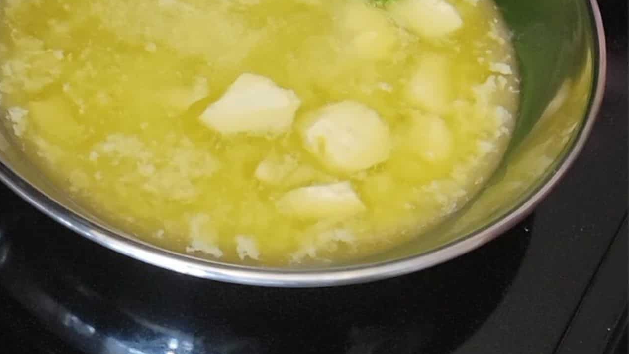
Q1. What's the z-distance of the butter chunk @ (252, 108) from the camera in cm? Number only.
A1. 47.9

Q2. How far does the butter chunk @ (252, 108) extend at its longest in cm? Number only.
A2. 3.5

